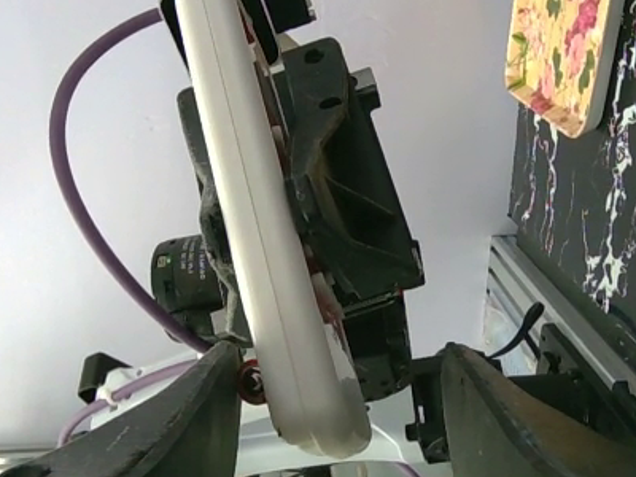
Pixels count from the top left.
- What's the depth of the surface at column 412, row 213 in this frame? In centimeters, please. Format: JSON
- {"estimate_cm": 75.8}
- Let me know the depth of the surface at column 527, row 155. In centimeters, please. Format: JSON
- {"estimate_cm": 65.5}
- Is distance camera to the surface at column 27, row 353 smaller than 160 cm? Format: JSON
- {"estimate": true}
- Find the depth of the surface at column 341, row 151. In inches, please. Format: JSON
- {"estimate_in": 9.0}
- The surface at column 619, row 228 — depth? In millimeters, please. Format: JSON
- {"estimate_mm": 456}
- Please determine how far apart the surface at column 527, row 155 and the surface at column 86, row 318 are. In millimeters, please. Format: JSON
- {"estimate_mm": 574}
